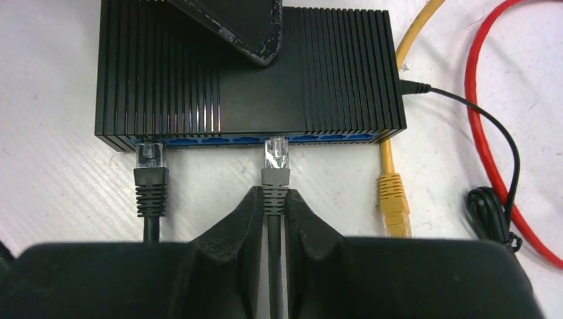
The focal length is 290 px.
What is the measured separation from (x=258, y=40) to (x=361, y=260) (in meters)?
0.11

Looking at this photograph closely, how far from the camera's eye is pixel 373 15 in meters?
0.15

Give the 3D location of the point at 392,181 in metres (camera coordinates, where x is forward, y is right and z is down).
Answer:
(0.153, 0.060, 0.012)

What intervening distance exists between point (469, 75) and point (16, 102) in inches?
9.57

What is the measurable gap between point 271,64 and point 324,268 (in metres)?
0.11

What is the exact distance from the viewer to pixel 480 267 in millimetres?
32

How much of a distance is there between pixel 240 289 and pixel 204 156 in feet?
0.33

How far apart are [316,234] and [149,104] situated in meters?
0.09

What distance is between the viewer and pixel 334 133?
14.0 cm

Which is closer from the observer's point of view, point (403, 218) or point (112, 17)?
point (112, 17)

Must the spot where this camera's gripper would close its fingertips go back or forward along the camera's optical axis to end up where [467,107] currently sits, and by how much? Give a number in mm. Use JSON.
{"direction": "forward", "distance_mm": 20}

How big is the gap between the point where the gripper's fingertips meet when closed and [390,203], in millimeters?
62

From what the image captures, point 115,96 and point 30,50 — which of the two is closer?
point 115,96

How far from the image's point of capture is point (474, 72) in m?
0.17

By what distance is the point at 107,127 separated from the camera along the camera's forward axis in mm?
120

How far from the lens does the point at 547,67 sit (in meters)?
0.20

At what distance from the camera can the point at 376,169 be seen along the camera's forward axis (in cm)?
16.4

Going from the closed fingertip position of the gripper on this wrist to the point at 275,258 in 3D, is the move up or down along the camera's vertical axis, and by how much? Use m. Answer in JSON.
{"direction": "down", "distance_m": 0.027}

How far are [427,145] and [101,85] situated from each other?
17.3cm

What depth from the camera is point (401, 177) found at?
6.53 inches

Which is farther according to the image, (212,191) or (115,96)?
(212,191)

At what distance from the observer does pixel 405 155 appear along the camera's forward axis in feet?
0.55

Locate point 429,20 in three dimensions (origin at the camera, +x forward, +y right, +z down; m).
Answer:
(0.186, 0.098, -0.090)

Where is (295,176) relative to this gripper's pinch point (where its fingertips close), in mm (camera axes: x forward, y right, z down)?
(6, 12, -9)

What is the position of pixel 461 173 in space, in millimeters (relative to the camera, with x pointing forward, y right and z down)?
(173, 110, 8)
